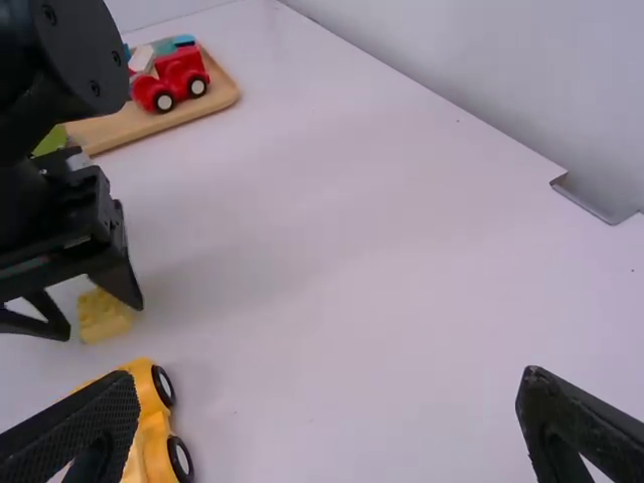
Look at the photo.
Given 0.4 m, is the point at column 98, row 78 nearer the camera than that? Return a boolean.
true

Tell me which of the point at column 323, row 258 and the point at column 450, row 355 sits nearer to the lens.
Looks like the point at column 450, row 355.

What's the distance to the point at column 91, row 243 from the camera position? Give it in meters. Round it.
The camera is 0.22 m from the point at column 91, row 243.

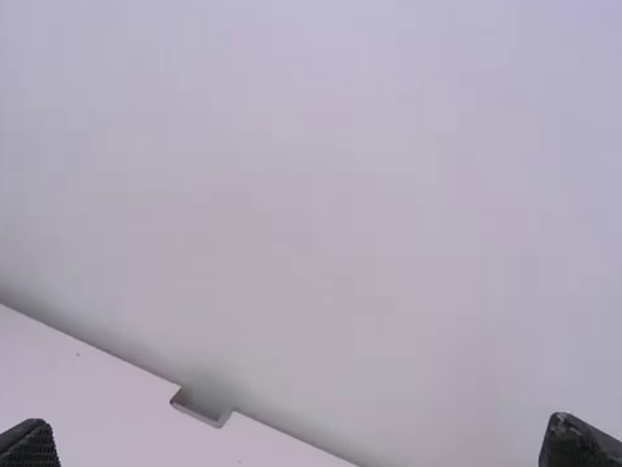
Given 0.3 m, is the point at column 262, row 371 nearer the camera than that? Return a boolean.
false

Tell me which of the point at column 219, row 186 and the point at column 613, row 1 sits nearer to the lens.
Looks like the point at column 613, row 1.

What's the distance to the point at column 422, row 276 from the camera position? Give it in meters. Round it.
The camera is 0.45 m from the point at column 422, row 276.

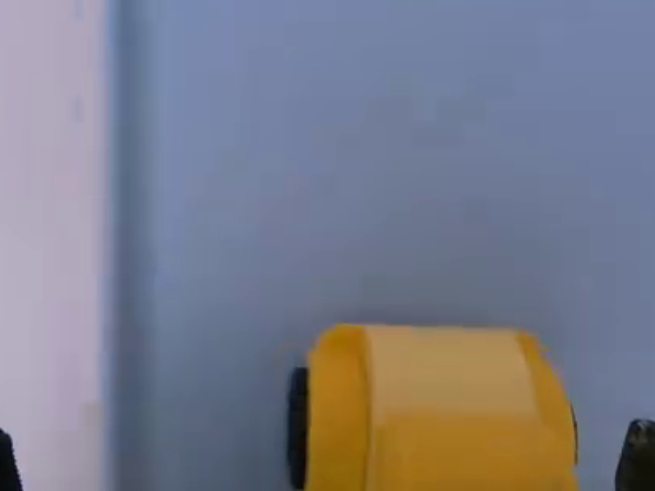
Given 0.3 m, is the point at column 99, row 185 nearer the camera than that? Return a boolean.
true

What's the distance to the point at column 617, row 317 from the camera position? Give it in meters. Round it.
The camera is 0.17 m from the point at column 617, row 317.

